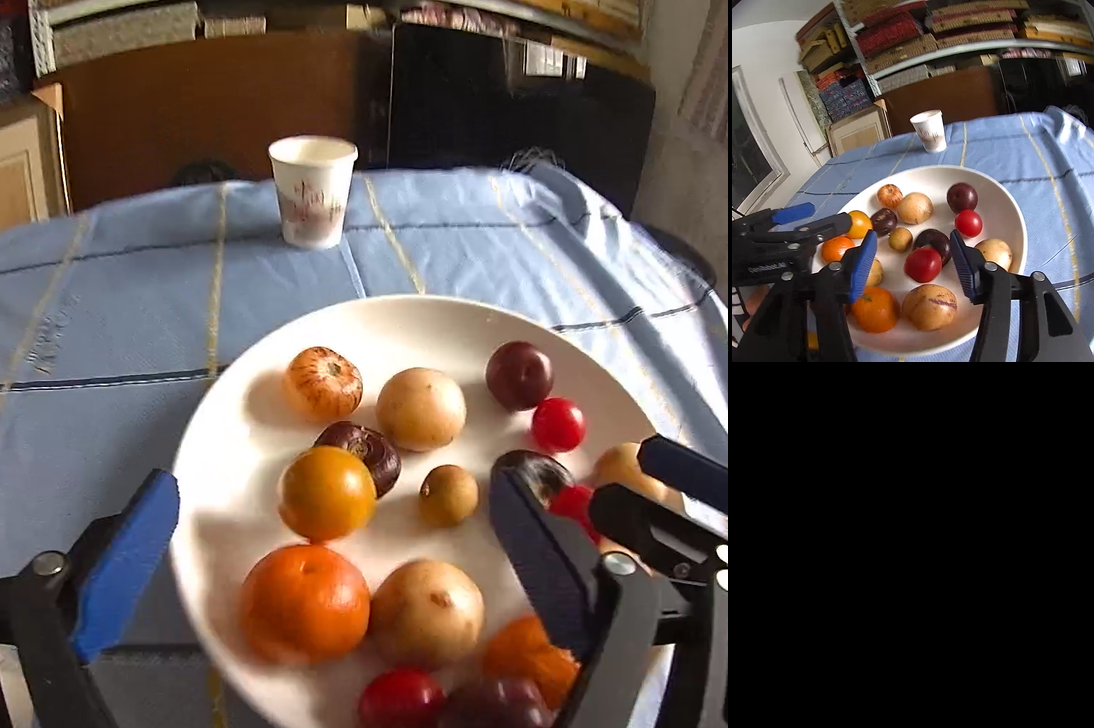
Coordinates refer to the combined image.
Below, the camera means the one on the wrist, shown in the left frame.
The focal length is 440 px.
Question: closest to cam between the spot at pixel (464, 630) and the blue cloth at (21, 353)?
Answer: spot at pixel (464, 630)

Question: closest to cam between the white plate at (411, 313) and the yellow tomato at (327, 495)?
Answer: yellow tomato

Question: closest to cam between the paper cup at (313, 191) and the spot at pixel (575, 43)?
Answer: paper cup at (313, 191)

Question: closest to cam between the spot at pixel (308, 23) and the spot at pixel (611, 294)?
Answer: spot at pixel (611, 294)

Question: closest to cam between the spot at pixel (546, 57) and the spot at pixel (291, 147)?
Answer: spot at pixel (291, 147)

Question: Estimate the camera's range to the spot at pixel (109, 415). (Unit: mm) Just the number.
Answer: 225

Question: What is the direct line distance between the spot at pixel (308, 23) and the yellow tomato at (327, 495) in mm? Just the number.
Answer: 1238

